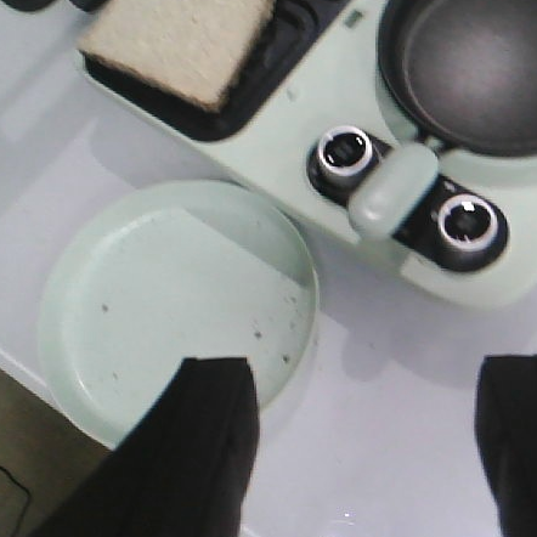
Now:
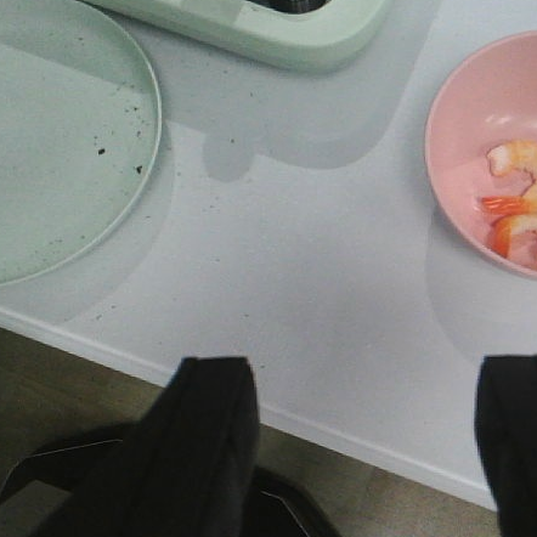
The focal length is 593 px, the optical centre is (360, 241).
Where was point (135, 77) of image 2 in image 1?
[297, 268]
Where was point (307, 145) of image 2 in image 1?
[438, 364]
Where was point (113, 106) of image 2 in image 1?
[275, 293]
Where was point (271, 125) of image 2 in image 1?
[408, 337]
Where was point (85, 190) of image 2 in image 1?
hidden
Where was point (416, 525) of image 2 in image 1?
out of view
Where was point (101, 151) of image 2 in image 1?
[257, 334]
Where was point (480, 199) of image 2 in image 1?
out of view
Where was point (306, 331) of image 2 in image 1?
out of view
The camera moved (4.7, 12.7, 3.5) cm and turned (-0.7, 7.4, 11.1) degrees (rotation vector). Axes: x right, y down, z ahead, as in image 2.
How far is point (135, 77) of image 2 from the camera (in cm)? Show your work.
Same point in image 1: (297, 268)
Lens distortion: small
Corrected for the turn = (297, 268) rotated by (0.7, -7.4, -11.1) degrees = (224, 281)
Shift in y = 281 - 77 = 204 px
Pixels from centre = 281 - 241 = 40 px
Depth = (focal length · move down - pixels from centre · move ahead) / shift = (593 · 12.7 - 40 · 3.5) / 204 = (7531.1 - 140) / 204 = 7391.1 / 204 = 36.2 cm
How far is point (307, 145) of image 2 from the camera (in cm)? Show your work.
Same point in image 1: (438, 364)
Lens distortion: small
Corrected for the turn = (438, 364) rotated by (0.7, -7.4, -11.1) degrees = (383, 345)
Shift in y = 345 - 145 = 200 px
Pixels from centre = 345 - 241 = 104 px
Depth = (focal length · move down - pixels from centre · move ahead) / shift = (593 · 12.7 - 104 · 3.5) / 200 = (7531.1 - 364) / 200 = 7167.1 / 200 = 35.8 cm
